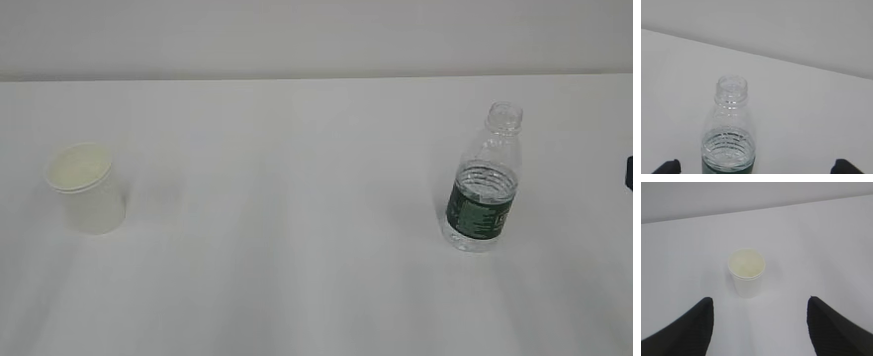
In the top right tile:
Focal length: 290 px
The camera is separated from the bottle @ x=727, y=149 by 0.295 metres.
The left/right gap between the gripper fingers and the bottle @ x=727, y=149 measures 0.024 metres to the left.
